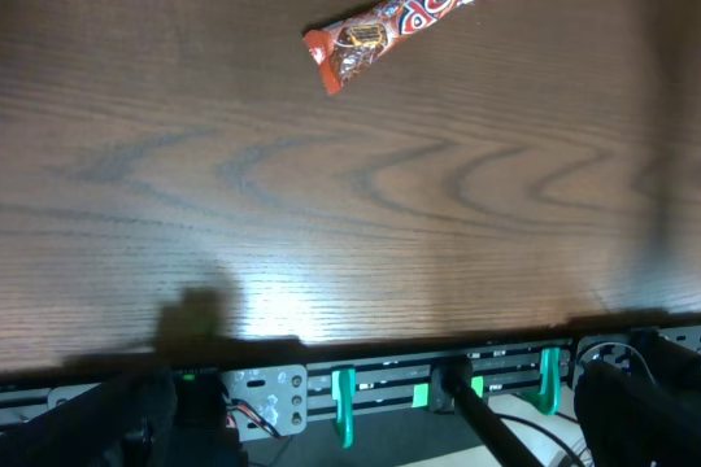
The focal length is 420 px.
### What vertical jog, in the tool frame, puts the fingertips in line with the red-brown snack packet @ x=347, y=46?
up by 0.059 m

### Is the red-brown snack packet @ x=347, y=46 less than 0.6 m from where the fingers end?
yes

